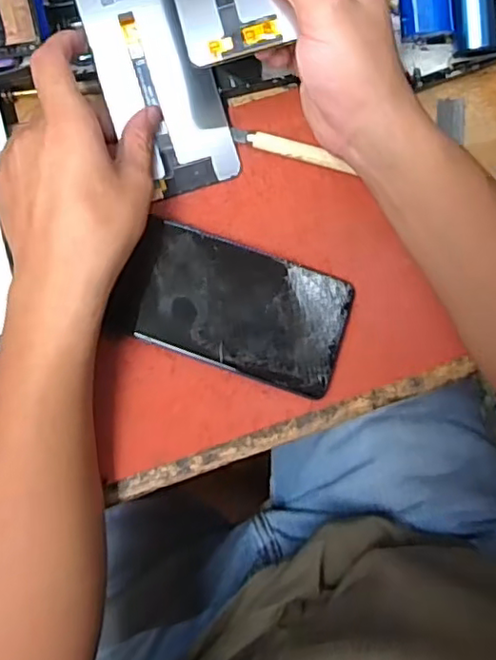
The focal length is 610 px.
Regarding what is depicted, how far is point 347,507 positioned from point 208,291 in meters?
0.267

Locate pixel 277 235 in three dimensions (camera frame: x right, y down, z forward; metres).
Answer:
(0.019, -0.063, 0.391)

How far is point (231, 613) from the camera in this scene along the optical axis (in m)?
0.500

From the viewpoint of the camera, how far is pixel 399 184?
32.6cm

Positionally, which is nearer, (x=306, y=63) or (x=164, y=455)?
(x=306, y=63)

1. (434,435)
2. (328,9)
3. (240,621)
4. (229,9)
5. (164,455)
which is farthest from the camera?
(434,435)

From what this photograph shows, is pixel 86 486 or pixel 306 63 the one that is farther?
pixel 86 486

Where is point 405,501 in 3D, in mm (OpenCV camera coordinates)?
(128, 134, 538)

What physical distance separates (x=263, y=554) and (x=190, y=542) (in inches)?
3.66

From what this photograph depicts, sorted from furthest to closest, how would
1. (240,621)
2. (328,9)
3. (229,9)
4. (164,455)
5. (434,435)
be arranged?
1. (434,435)
2. (240,621)
3. (164,455)
4. (229,9)
5. (328,9)

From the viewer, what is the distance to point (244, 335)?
1.226 ft

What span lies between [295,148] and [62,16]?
184 millimetres

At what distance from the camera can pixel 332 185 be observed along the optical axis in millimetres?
393

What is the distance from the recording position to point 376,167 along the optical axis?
0.327 meters

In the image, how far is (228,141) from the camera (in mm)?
388

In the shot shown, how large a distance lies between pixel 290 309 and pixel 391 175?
0.334 ft

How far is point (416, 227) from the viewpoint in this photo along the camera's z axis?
1.109ft

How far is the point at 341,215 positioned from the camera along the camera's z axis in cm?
39.2

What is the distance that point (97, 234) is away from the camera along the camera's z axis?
31.5 cm

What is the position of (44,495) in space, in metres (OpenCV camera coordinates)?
(-0.101, 0.078, 0.319)

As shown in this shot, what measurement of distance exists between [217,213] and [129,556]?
1.131 ft

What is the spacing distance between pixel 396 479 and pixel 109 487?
268 mm
